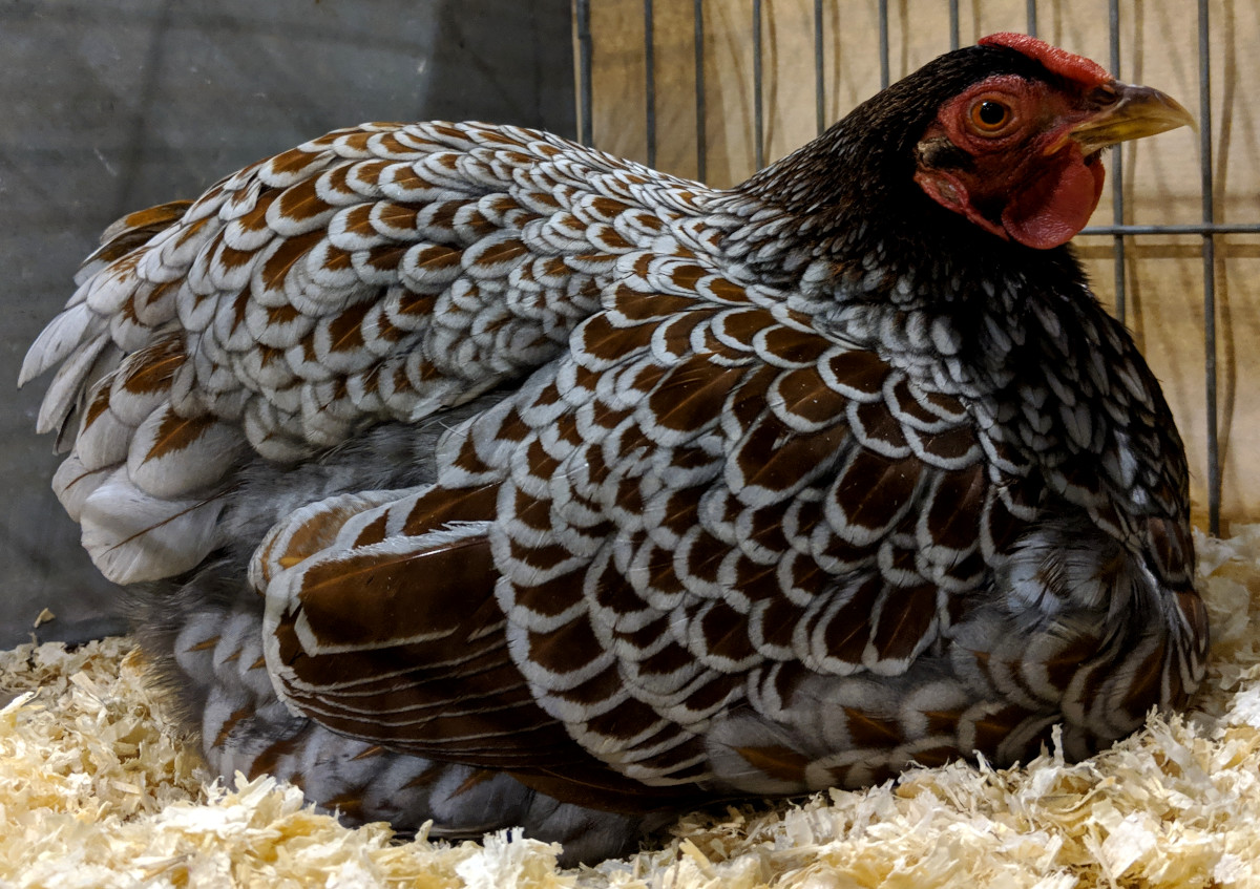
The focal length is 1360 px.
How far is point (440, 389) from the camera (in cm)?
37.0
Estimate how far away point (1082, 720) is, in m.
0.35
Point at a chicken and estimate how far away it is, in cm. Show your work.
Pixel: (638, 458)
Edges: (57, 492), (1177, 440)
Apparent span = sqrt((1177 - 57)^2 + (492 - 440)^2) = 1121 px
Actual span: about 30.0 cm
Distance = focal length * actual span / apparent span = 1360 * 30.0 / 1121 = 36.4 cm
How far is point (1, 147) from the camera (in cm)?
49.4
